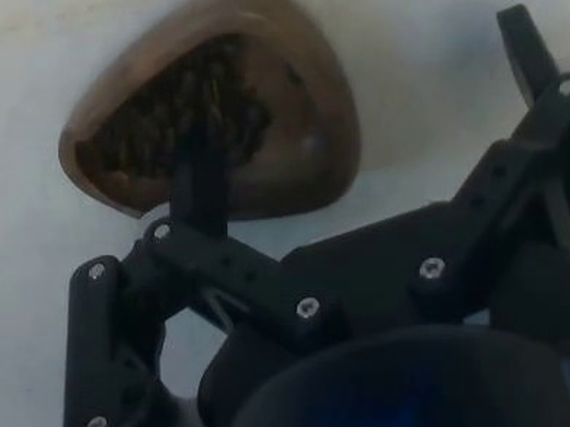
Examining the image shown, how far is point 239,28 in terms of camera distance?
0.24m

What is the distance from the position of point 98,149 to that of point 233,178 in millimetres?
45

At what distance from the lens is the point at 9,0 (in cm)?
26.5

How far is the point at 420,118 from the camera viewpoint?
0.913 feet

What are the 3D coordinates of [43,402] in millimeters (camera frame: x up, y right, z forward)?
(-82, -105, 380)

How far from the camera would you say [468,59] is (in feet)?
0.87

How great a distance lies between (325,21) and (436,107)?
0.146 ft

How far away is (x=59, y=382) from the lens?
0.37 m

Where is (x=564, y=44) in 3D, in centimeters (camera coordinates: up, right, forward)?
(4.8, 8.0, 26.0)

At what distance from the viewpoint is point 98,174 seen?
0.941 ft

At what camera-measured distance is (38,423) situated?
1.275 feet

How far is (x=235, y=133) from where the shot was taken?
0.28 metres

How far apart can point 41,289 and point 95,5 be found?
0.12 meters

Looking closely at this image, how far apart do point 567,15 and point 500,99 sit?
0.102 feet

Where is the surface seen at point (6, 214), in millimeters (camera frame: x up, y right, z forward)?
(-1, -101, 317)

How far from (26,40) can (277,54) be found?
0.08m

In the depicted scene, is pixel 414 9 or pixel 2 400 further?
pixel 2 400

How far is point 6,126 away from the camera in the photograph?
0.962ft

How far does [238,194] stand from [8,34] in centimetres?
8.8

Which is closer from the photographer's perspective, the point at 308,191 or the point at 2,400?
the point at 308,191

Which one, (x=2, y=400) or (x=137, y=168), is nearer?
(x=137, y=168)
